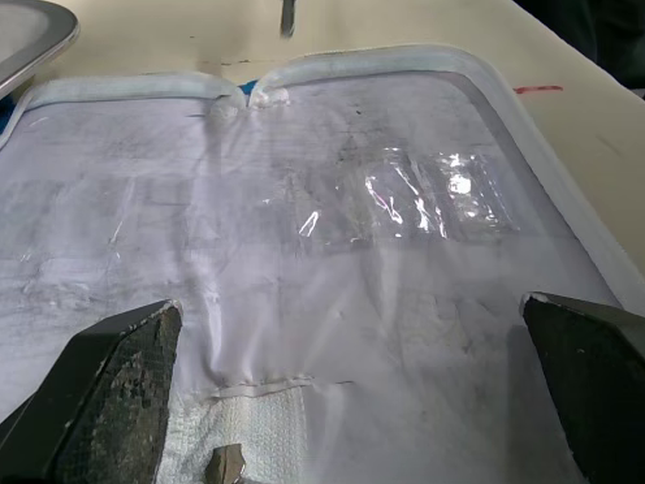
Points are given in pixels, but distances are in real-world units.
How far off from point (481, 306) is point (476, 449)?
3.1 centimetres

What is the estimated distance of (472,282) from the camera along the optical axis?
11.2cm

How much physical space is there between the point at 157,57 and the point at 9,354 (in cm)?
15.3

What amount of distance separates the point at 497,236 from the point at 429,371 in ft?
0.133

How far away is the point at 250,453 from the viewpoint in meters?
0.085

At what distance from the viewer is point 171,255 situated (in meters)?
0.119

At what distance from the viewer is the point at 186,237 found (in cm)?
12.3

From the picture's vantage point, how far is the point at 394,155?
14.5 cm

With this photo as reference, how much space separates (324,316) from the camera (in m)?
0.106

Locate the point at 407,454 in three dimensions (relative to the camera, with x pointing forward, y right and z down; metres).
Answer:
(0.085, 0.014, 0.035)

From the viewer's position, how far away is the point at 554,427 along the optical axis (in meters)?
0.088

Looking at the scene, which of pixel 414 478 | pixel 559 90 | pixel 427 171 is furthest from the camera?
pixel 559 90

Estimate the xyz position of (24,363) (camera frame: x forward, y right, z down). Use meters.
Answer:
(0.098, -0.059, 0.024)

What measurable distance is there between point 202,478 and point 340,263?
0.053 meters

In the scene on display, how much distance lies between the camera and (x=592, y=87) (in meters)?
0.186

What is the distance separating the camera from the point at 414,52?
18.2cm

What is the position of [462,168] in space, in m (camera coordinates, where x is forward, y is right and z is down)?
(0.139, 0.037, -0.019)

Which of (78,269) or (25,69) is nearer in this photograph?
(78,269)

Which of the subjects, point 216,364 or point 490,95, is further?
point 490,95

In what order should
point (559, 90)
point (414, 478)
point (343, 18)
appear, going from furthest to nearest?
point (343, 18) → point (559, 90) → point (414, 478)

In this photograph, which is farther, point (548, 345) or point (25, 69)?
point (25, 69)

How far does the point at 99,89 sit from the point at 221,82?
0.141 feet

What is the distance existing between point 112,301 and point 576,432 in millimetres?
90
